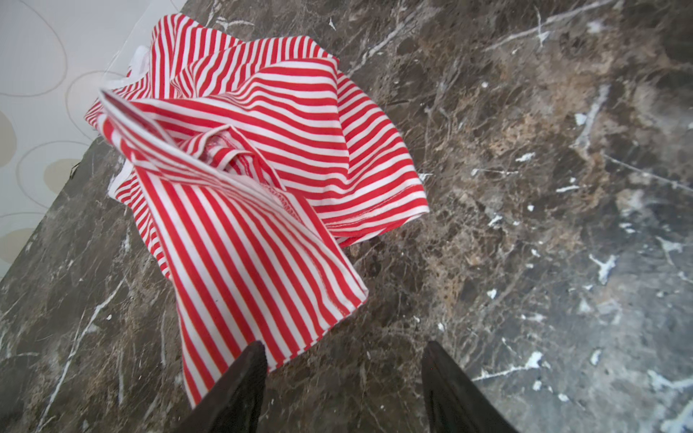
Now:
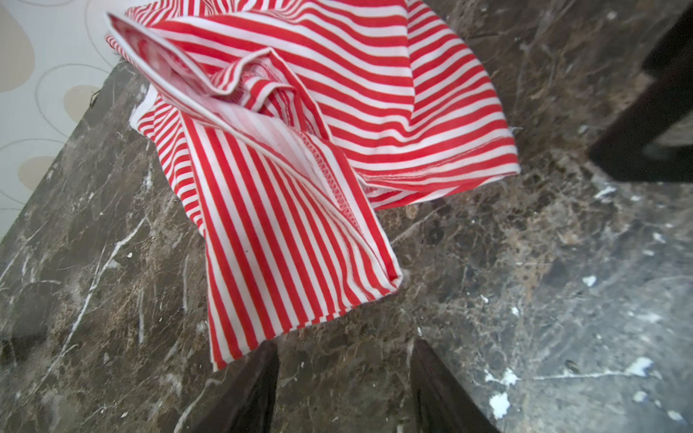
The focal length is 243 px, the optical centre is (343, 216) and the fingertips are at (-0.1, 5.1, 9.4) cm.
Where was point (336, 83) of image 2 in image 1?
[285, 152]
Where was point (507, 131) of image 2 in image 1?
[417, 179]
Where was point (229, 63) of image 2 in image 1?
[193, 136]
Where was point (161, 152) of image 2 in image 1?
[138, 216]
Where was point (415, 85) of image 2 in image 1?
[348, 147]
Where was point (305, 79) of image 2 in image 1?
[259, 149]
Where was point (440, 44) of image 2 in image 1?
[364, 113]
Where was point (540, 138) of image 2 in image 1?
[445, 181]
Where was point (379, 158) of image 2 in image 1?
[324, 208]
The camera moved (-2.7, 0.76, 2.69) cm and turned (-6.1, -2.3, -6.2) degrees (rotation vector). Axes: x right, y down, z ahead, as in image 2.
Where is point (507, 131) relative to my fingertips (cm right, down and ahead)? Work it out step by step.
Match in image 1: (417, 179)
Lens distortion: small
Corrected for the turn = (417, 179) rotated by (6.1, 2.3, 6.2) degrees = (435, 160)
Shift in x = 435 - 507 = -72 px
Pixels from centre = 435 - 343 = 92 px
Depth = (focal length * move right - pixels from centre * move ahead) / shift = (243 * (-2.7) - 92 * 2.69) / (-72) = (-656.1 - 247.48) / (-72) = -903.58 / (-72) = 12.5 cm
Right of the camera: about 8.5 cm
Down from the camera: about -4.1 cm
Offset = (right, down, depth) - fingertips = (8.5, -4.1, 12.5) - (-0.1, 5.1, 9.4) = (8.6, -9.2, 3.1) cm
Between the fingers? no
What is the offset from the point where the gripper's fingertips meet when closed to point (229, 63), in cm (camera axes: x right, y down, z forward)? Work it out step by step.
Match in image 1: (193, 136)
Lens distortion: small, but non-square pixels can throw off triangulation
Estimated depth: about 12.8 cm
Right of the camera: about -6.0 cm
Down from the camera: about -7.6 cm
Offset = (right, down, depth) - fingertips = (-6.0, -7.6, 12.8) - (-0.1, 5.1, 9.4) = (-5.9, -12.7, 3.4) cm
Between the fingers? no
